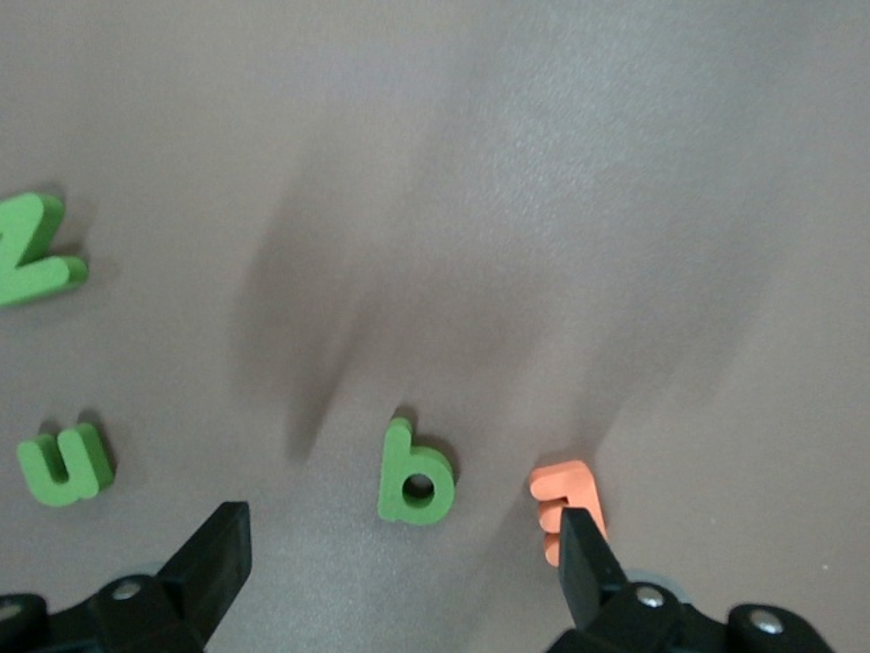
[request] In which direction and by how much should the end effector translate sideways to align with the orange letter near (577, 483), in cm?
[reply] 5.5 to the right
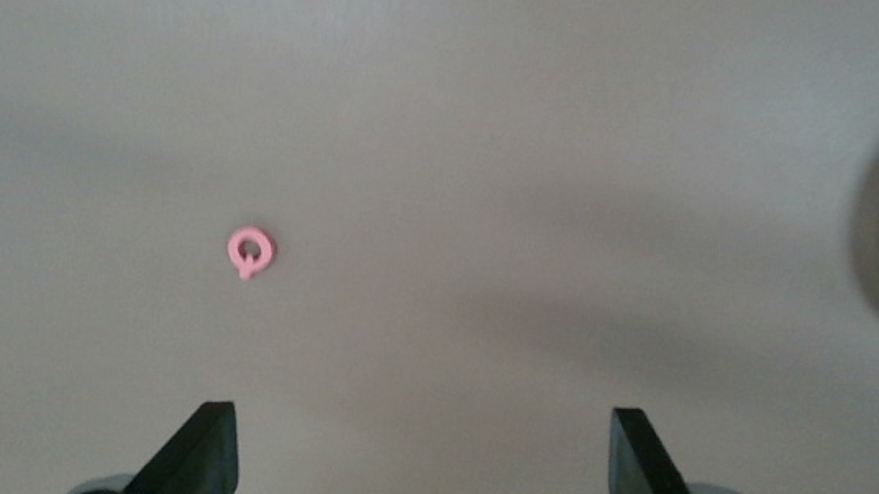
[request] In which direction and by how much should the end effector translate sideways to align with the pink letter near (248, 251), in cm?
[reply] 15.2 to the left
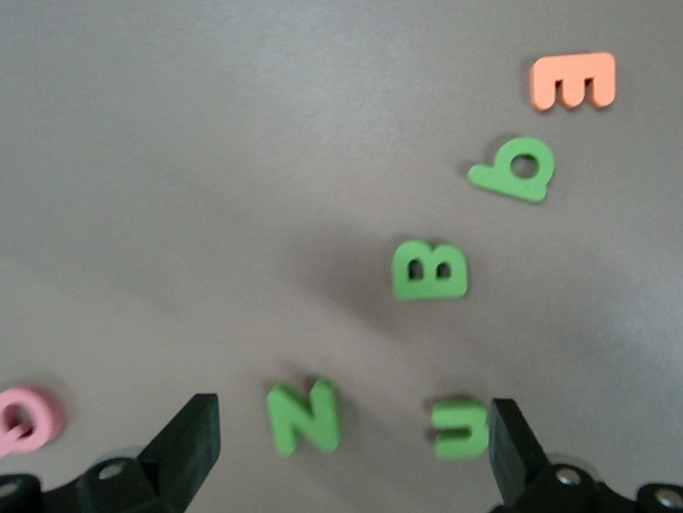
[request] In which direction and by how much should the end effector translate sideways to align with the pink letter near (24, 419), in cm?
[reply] 17.1 to the left
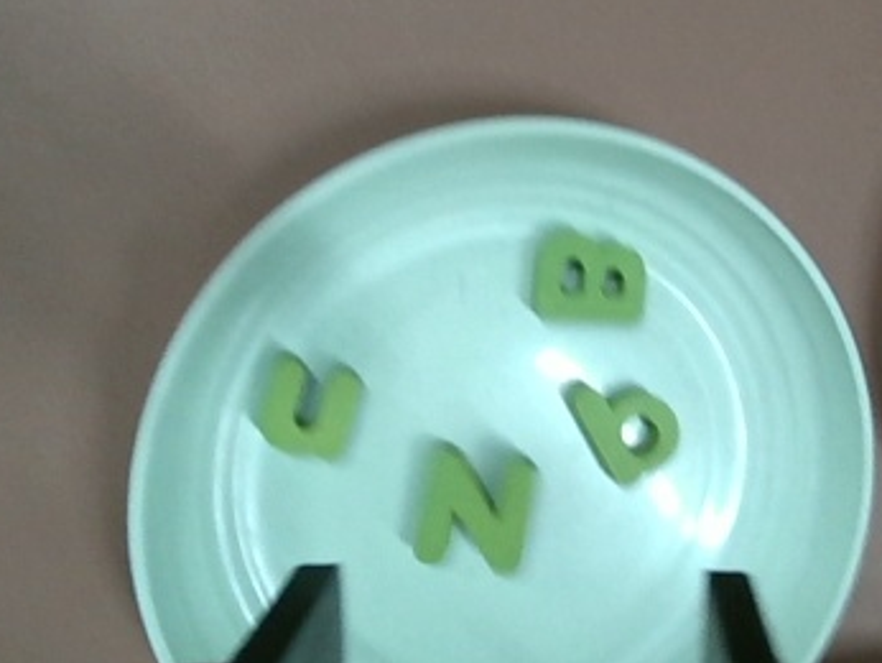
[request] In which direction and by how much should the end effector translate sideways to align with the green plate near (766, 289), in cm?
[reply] 6.2 to the right
